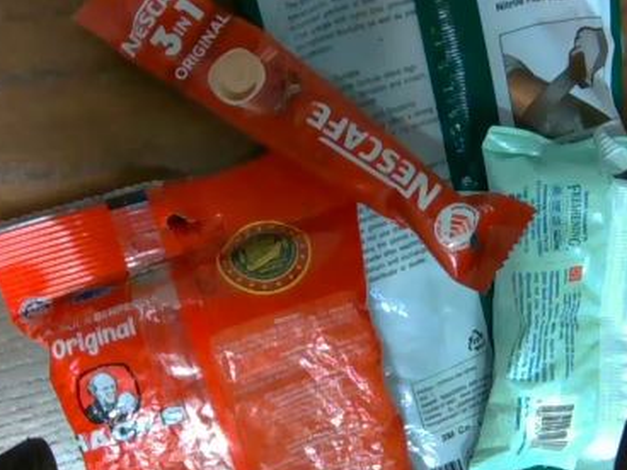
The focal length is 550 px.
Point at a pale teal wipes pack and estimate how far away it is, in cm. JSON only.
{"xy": [607, 278], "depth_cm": 18.4}
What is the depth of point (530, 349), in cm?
18.8
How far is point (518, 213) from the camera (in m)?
0.179
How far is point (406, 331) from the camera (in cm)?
20.4
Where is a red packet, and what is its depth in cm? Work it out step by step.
Pixel: (149, 12)
Edges: (281, 152), (328, 83)
Size in pixels = √((328 − 281)² + (152 − 83)²) = 83 px
Real size ≈ 2.6 cm
Depth = focal length × real size ÷ size in pixels = 550 × 2.6 ÷ 83 = 17.2 cm
